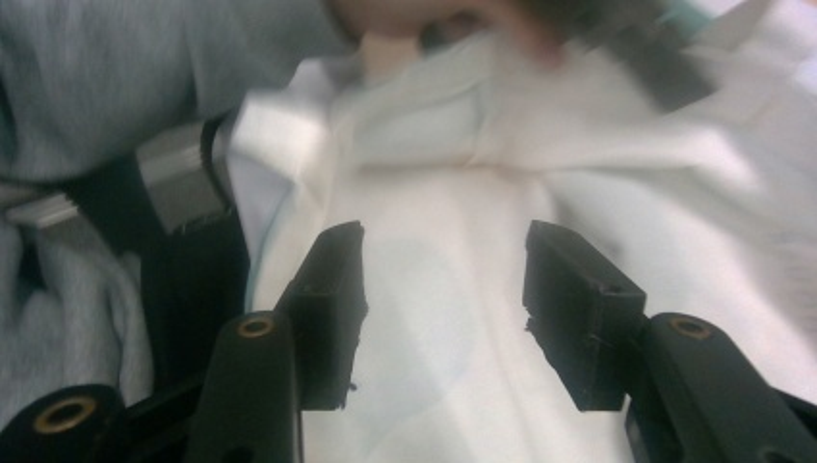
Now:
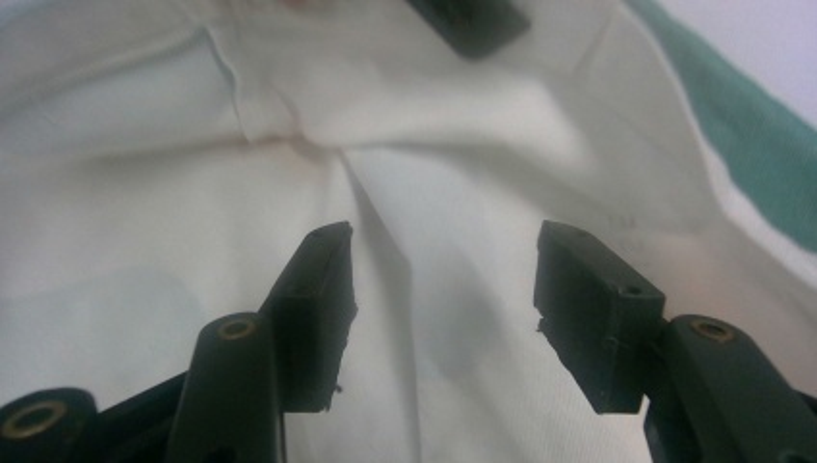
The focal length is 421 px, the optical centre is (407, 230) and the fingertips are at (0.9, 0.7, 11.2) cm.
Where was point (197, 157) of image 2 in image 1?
[431, 173]
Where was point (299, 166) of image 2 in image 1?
[505, 185]
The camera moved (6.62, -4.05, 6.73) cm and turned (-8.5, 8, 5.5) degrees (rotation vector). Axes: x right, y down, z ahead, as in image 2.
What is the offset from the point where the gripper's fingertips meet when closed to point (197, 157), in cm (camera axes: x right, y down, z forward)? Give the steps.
In image 1: (431, 173)
Lens distortion: small
Without the rotation = (431, 173) rotated by (8.5, -8, -5.5) degrees = (363, 108)
Parallax in x = 363 - 197 = 166 px
Pixels from centre = 363 - 407 = -44 px
Depth = (focal length * move right - pixels from centre * move ahead) / parallax = (421 * 6.62 - (-44) * 6.73) / 166 = (2787.02 - (-296.12)) / 166 = 3083.14 / 166 = 18.6 cm
Right of the camera = (x - centre x) * depth / focal length = (197 - 407) * 18.6 / 421 = -9.3 cm
Down from the camera = (y - centre y) * depth / focal length = (157 - 230) * 18.6 / 421 = -3.2 cm
From the fingertips = (right, down, depth) - fingertips = (-9.3, -3.2, 18.6) - (0.9, 0.7, 11.2) = (-10.2, -3.9, 7.4) cm
Between the fingers? no
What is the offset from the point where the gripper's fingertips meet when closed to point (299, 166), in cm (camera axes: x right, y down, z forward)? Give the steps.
In image 1: (505, 185)
Lens distortion: small
Without the rotation = (505, 185) rotated by (8.5, -8, -5.5) degrees = (439, 115)
Parallax in x = 439 - 299 = 140 px
Pixels from centre = 439 - 407 = 32 px
Depth = (focal length * move right - pixels from centre * move ahead) / parallax = (421 * 6.62 - 32 * 6.73) / 140 = (2787.02 - 215.36) / 140 = 2571.66 / 140 = 18.4 cm
Right of the camera = (x - centre x) * depth / focal length = (299 - 407) * 18.4 / 421 = -4.7 cm
Down from the camera = (y - centre y) * depth / focal length = (166 - 230) * 18.4 / 421 = -2.8 cm
From the fingertips = (right, down, depth) - fingertips = (-4.7, -2.8, 18.4) - (0.9, 0.7, 11.2) = (-5.6, -3.5, 7.2) cm
Between the fingers? no
